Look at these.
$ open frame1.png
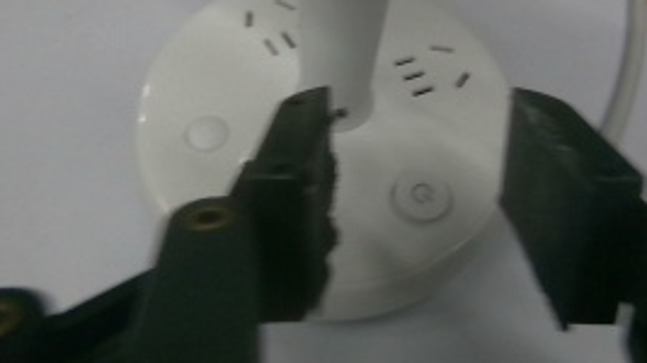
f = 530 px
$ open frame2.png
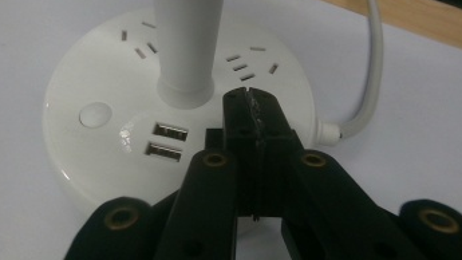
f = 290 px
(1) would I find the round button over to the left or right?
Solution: left
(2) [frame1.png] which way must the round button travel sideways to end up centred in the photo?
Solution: left
